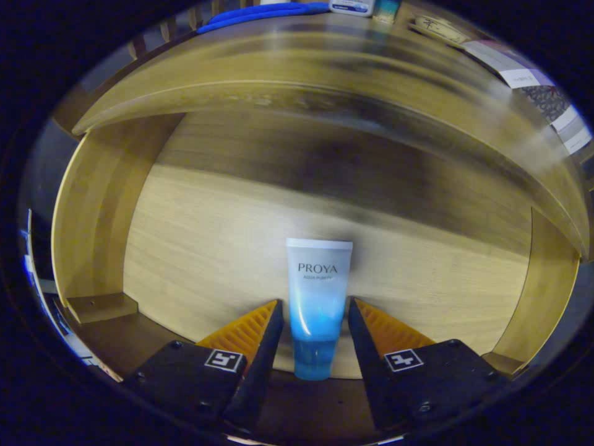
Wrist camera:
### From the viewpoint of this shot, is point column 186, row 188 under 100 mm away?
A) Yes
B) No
B

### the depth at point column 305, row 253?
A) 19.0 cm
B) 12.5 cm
B

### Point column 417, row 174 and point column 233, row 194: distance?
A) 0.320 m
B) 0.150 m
B

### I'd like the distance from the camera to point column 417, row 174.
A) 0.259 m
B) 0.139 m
B

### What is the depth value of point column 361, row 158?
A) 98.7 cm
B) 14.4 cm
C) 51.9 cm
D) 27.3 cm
B

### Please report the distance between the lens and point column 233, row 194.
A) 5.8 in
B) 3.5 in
A

